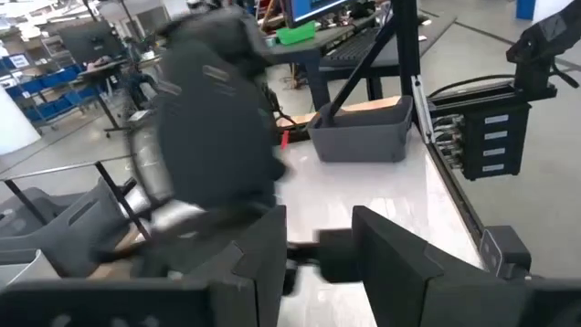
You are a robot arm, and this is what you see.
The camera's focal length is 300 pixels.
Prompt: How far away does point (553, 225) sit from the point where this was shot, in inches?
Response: Its depth is about 51.9 in.

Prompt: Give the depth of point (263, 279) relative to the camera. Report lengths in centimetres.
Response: I'd say 6.4 cm.

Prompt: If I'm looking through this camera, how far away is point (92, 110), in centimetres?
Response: Around 516.8 cm.

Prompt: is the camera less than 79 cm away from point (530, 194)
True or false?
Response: false

